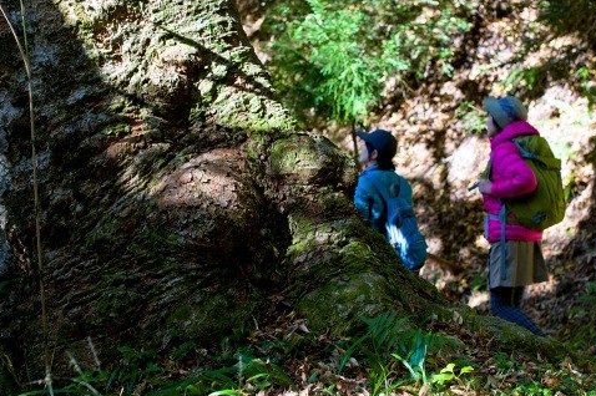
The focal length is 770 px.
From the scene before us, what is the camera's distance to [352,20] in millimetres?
8411

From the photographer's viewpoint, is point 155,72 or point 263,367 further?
point 155,72

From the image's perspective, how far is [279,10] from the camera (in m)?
9.35

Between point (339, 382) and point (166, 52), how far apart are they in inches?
77.5

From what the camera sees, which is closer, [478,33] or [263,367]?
[263,367]

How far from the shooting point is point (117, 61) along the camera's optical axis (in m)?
3.97

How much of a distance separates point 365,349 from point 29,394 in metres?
1.28

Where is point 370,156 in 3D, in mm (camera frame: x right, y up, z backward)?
(581, 333, -6154)

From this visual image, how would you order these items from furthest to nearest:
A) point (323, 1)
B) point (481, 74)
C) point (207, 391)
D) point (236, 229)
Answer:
1. point (481, 74)
2. point (323, 1)
3. point (236, 229)
4. point (207, 391)

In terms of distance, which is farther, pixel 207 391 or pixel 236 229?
pixel 236 229

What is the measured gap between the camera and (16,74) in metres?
3.85

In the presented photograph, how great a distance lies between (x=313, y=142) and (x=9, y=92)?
1.52 m

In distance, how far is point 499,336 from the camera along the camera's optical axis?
367 centimetres

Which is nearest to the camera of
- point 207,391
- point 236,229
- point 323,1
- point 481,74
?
point 207,391

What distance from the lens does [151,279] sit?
11.3ft

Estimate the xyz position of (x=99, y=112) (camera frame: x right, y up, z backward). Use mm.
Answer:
(-984, 423, -3841)

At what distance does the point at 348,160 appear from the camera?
3.95m

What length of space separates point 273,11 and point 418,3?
5.99 feet

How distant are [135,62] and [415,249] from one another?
2.78 metres

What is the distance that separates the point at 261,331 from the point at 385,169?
297cm

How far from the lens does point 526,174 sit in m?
5.45

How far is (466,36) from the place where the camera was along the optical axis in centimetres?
1066

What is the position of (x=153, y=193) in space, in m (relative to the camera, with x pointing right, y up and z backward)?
(-0.67, 0.02, -3.62)
